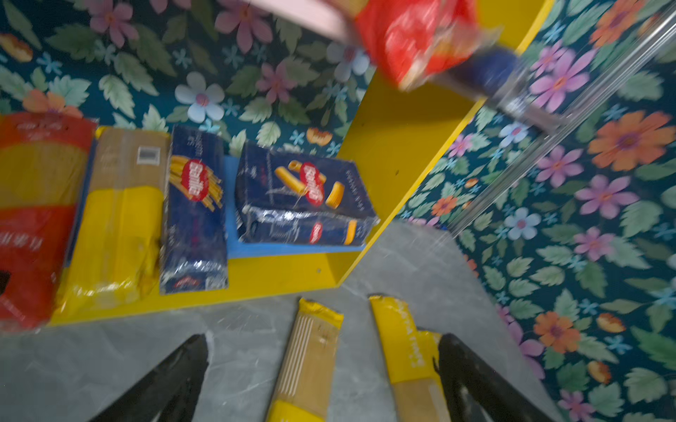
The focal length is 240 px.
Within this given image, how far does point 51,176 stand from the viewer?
0.834 ft

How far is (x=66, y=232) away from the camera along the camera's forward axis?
23.4cm

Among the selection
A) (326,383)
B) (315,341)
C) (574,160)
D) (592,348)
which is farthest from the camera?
(574,160)

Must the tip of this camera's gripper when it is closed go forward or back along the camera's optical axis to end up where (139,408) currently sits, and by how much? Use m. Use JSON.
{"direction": "back", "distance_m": 0.038}

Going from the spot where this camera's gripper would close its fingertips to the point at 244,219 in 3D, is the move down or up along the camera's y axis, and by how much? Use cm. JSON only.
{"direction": "up", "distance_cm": 4.3}

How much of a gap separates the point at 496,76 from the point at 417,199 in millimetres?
615

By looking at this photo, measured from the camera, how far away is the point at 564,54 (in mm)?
504

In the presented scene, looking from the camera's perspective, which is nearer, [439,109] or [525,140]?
[439,109]

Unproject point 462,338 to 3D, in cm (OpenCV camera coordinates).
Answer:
(32.5, 27.3, 55.2)

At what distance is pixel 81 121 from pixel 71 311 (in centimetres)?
26.2

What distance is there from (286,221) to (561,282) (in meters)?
0.724

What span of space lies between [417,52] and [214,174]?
0.298 meters

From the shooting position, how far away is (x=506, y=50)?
177 mm

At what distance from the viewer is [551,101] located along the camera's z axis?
0.582 m

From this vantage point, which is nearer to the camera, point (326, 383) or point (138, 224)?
point (138, 224)

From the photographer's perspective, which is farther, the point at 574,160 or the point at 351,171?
the point at 574,160

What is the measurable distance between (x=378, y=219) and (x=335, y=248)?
8.4 cm

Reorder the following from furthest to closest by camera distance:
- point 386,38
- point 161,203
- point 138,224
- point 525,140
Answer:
point 525,140 → point 161,203 → point 138,224 → point 386,38

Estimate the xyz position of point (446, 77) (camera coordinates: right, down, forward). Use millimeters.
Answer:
(106, -110, 203)

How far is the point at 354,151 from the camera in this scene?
0.455m

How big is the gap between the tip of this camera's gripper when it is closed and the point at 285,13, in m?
0.180

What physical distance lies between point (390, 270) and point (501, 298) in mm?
392

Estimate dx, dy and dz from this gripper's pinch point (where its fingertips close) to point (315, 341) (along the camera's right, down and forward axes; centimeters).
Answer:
(-1.3, 15.1, 30.4)

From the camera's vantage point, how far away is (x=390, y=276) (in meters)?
0.595

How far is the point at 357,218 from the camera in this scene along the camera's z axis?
0.345 meters

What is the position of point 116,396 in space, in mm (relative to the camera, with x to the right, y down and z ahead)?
(-258, 212, 291)

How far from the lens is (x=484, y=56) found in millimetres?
176
